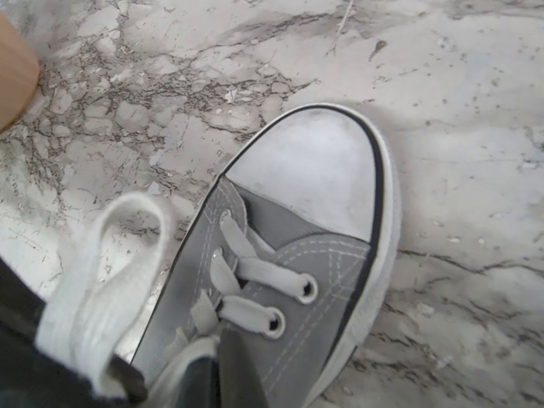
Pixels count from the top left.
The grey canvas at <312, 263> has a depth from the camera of 12.6 centimeters.
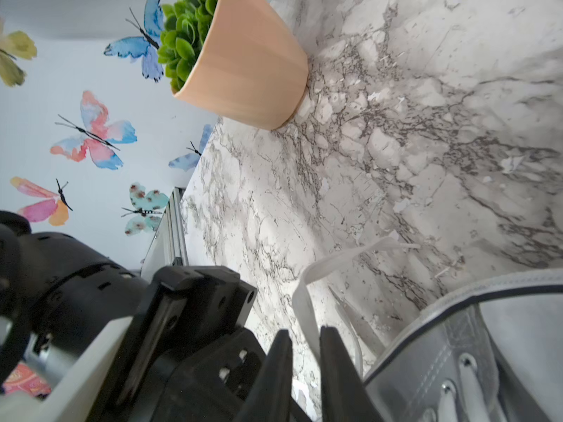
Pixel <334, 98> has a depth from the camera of 25.1 centimeters.
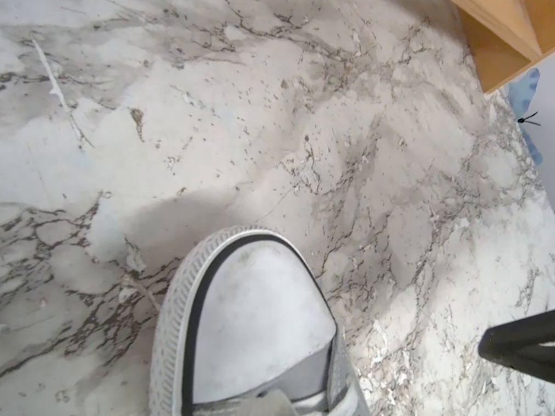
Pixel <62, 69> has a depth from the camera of 16.9 centimeters.
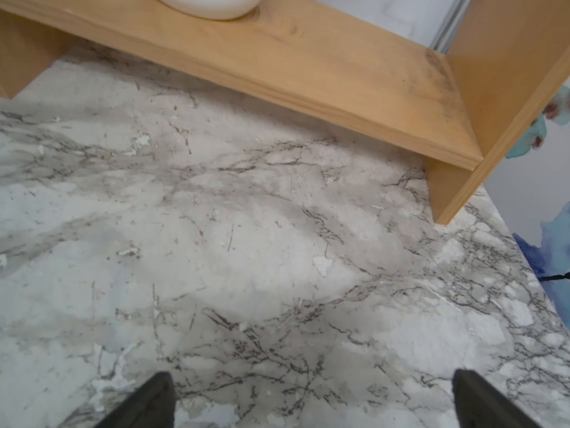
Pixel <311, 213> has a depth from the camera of 23.8 centimeters.
